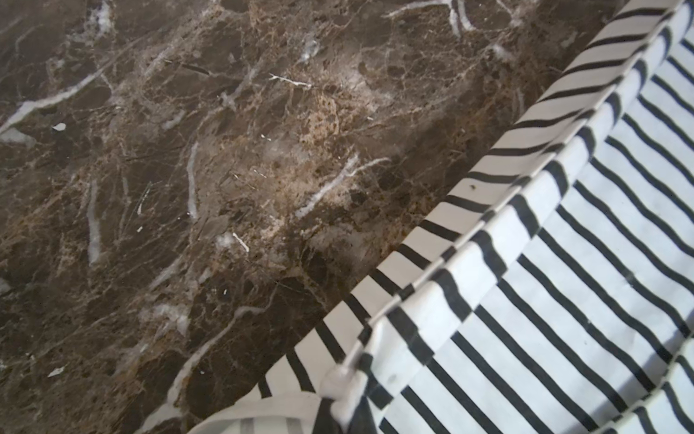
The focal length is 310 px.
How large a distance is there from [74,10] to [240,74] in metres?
0.107

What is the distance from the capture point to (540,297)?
0.487ft

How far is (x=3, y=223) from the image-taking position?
0.521 ft

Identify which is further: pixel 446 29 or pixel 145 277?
pixel 446 29

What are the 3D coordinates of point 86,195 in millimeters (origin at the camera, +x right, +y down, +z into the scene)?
(-139, -10, 165)

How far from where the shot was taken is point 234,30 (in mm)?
194

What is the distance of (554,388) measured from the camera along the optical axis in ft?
0.463

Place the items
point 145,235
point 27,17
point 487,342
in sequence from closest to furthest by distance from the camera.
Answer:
point 487,342 < point 145,235 < point 27,17

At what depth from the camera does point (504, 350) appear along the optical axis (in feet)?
0.465

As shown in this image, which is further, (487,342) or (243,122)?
(243,122)

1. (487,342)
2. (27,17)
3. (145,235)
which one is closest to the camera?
(487,342)

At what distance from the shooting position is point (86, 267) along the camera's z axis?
156 mm

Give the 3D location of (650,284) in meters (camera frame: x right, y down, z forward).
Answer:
(0.152, 0.032, 0.156)

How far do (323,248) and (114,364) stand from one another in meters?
0.115

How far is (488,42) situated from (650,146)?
0.346 ft

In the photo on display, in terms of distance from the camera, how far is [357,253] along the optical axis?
6.58 inches

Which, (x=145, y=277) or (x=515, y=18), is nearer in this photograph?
(x=145, y=277)

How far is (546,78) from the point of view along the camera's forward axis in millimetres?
200

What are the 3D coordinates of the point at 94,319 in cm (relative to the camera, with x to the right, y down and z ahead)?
(-12.6, 4.8, 15.1)

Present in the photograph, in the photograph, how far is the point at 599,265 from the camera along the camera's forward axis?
15.5 cm

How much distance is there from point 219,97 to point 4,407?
0.178 metres

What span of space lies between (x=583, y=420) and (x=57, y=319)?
256mm

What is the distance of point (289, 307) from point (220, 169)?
8.1 centimetres
